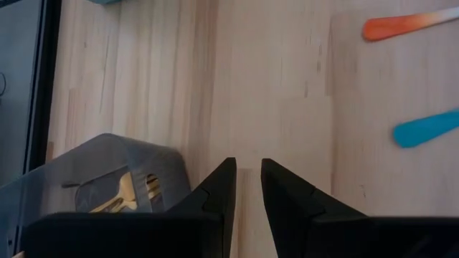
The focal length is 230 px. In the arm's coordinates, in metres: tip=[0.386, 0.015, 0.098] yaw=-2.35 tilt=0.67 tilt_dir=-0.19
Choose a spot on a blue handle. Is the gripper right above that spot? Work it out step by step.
Blue handle: pixel (414, 132)
Going straight down, the gripper lands at: (290, 174)
Gap right in the image ≈ 0.092 m
Gap up in the image ≈ 0.029 m
Image right, in the arm's axes = (cos(yaw), sin(yaw)) = (cos(-2.35), sin(-2.35)) = (-0.703, -0.711)
Image up, in the arm's axes = (-sin(yaw), cos(yaw)) = (0.711, -0.703)
Move = gap right × image right + gap up × image up = 0.092 × (-0.703, -0.711) + 0.029 × (0.711, -0.703) = (-0.044, -0.086) m
New position = tip + move = (0.386, 0.015) + (-0.044, -0.086) = (0.342, -0.071) m
Distance to move = √((-0.044)² + (-0.086)²) = 0.097 m
Lined up (within 0.02 m)? 0.097 ≥ 0.02, so no
